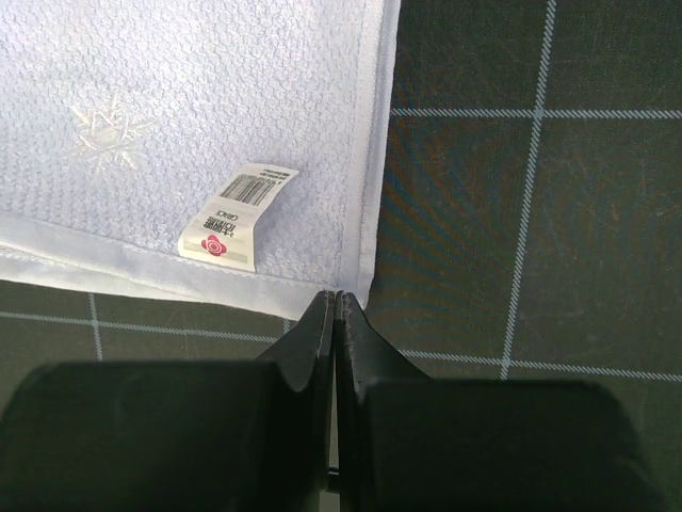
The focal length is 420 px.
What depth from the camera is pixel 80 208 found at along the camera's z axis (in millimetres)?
197

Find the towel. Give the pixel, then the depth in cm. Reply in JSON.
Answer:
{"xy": [160, 128], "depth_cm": 18.4}

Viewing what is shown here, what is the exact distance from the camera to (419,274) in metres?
0.188

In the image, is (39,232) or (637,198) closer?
(637,198)

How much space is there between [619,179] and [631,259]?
0.034 metres

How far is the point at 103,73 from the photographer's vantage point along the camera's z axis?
0.181m

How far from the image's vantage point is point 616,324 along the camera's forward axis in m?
0.178

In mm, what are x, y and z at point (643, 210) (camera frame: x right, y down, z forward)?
(120, -18, 165)

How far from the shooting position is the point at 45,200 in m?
0.198

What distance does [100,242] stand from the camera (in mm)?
198

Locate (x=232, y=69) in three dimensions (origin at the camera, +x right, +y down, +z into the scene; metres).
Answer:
(-0.046, -0.078, 0.174)

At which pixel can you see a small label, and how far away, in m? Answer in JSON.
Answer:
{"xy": [237, 213], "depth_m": 0.170}

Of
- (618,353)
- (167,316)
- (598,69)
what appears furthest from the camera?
(167,316)

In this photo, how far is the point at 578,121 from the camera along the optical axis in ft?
0.530

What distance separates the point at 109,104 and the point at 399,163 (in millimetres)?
132

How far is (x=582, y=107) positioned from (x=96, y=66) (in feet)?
0.669

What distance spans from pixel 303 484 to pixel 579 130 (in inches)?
6.42

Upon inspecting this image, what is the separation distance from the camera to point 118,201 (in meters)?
0.194
